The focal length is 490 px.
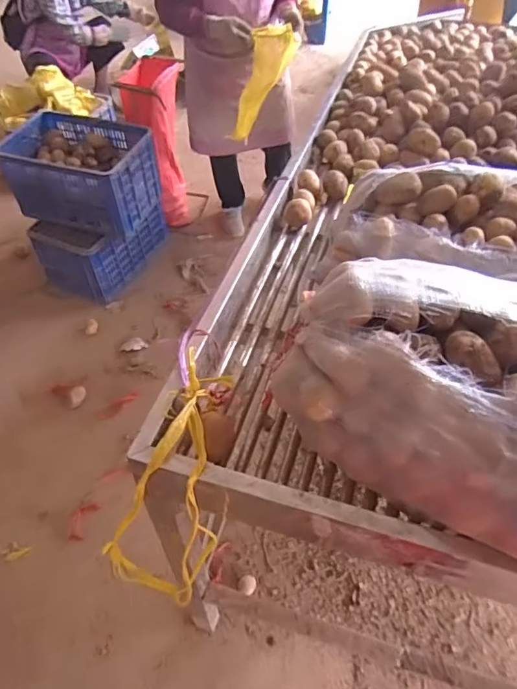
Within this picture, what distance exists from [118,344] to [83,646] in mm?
1014

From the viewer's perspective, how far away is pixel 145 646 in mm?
1269

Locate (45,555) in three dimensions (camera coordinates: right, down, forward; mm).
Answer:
(-636, 630, 1451)

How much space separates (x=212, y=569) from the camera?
139.6 centimetres

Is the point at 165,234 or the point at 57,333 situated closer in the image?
the point at 57,333

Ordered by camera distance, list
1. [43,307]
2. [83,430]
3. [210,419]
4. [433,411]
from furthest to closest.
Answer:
[43,307]
[83,430]
[210,419]
[433,411]

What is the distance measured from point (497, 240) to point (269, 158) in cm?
155.2

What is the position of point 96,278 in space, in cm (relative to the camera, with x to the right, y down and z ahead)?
(-65.4, -26.5, 196.4)

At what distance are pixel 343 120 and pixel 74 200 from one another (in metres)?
1.07

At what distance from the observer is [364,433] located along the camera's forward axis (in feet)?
1.95

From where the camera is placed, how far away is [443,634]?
4.314ft

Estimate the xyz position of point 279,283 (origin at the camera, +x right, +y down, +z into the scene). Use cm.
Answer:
(4.2, -12.2, 97.9)

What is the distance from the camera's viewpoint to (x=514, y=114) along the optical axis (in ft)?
4.18

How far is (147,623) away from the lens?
129.7cm

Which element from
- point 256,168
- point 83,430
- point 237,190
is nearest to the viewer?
point 83,430

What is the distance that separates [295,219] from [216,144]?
1.06 metres

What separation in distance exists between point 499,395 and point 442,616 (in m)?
1.06

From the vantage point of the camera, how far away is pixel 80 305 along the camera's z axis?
2023 millimetres

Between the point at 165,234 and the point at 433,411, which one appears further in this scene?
the point at 165,234

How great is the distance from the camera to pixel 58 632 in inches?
51.72

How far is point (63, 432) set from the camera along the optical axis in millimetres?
1662

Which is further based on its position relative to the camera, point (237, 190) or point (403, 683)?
point (237, 190)

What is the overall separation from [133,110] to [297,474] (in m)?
1.77
